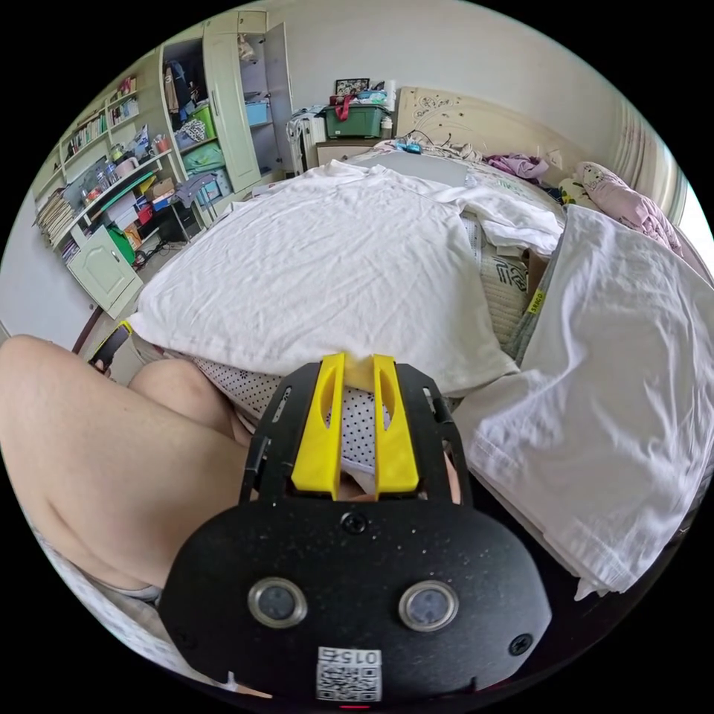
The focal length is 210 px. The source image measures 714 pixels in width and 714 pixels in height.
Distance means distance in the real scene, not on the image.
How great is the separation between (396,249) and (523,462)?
0.31 meters

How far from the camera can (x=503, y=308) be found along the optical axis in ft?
0.84

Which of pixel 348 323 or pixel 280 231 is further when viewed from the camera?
pixel 280 231

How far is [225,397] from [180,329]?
116 millimetres

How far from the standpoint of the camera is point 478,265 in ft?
0.97

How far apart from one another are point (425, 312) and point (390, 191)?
0.42 m

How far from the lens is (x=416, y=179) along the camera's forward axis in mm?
501

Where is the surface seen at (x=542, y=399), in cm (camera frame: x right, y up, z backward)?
(14.3, -2.9, -12.2)

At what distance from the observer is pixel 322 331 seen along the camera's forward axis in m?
0.22

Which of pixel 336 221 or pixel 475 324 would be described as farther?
pixel 336 221

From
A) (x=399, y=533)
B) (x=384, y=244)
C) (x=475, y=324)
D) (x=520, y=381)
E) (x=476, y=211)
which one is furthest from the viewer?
(x=476, y=211)

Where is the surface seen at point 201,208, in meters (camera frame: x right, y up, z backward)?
(-1.481, 1.452, -1.359)

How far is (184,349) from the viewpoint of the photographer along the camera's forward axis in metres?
0.22

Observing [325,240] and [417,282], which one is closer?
[417,282]

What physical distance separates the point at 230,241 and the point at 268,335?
11.42 inches

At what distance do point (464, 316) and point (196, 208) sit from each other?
7.660 ft

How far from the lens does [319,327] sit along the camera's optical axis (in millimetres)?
219

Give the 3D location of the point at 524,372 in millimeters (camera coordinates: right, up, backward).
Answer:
(134, -9, -137)

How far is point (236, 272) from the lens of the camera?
0.918 ft

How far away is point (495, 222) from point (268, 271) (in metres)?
0.49

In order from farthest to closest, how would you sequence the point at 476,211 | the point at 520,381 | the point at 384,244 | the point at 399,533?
1. the point at 476,211
2. the point at 384,244
3. the point at 520,381
4. the point at 399,533

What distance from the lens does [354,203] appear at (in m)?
0.39

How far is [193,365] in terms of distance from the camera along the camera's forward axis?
23.1cm
